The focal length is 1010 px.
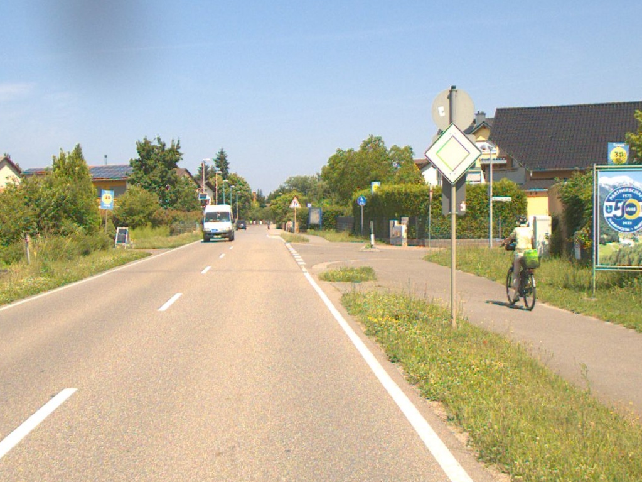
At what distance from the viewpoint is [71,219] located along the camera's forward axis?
43.7 m

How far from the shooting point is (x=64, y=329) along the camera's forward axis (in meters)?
14.5

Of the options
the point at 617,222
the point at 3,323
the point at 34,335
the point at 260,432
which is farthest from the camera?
the point at 617,222

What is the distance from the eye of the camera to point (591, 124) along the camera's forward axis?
63.9m

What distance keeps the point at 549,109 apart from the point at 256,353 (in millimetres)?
57728

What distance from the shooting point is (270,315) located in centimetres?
1653

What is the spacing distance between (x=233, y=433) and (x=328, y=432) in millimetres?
697

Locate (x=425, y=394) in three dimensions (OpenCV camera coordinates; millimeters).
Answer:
(924, 1303, 9087)

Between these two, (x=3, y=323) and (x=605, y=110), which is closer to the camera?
(x=3, y=323)

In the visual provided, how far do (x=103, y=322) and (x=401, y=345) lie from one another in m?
5.67

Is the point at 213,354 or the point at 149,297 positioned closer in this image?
the point at 213,354

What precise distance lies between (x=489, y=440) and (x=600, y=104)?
61534 millimetres

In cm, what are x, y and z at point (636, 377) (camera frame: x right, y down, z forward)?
(378, 156, 1235)

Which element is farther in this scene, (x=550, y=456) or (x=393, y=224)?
(x=393, y=224)

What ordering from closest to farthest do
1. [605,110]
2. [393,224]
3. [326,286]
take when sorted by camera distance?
[326,286] < [393,224] < [605,110]

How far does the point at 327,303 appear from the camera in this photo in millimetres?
18877

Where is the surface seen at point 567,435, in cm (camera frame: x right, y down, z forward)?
(158, 119, 662)

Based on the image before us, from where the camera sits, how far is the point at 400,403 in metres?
8.65

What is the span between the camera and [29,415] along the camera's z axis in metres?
7.93

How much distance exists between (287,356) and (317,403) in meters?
2.79

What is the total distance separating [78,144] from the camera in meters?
58.6

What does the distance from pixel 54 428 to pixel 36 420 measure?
1.28 feet

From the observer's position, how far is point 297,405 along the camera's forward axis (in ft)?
28.0
